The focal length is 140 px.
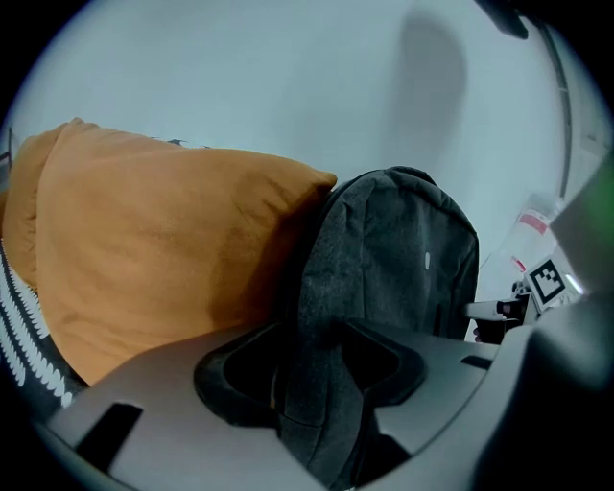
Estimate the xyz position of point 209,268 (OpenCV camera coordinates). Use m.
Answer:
(-0.067, 0.015, 0.087)

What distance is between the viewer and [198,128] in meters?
0.159

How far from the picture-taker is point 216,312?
3.41 inches

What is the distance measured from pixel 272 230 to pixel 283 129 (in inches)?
7.31

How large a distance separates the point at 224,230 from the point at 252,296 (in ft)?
0.165

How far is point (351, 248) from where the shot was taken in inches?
4.13

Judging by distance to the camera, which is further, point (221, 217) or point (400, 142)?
point (400, 142)

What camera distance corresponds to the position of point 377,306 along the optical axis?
0.361 ft

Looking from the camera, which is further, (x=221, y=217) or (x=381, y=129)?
(x=381, y=129)

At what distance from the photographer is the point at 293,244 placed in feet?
0.338

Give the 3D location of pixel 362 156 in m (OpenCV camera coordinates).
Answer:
(0.091, -0.150, 0.214)

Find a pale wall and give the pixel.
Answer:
(288, 86)

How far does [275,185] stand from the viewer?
9.7 centimetres

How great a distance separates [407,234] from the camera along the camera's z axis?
0.122 metres

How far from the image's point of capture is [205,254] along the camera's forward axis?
86mm

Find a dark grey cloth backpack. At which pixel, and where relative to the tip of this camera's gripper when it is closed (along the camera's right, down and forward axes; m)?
[393,259], offset (0.069, -0.041, 0.009)

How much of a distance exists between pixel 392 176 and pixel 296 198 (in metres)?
0.097

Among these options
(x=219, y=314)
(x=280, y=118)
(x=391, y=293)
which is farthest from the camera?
(x=280, y=118)

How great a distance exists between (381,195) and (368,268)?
0.217 ft
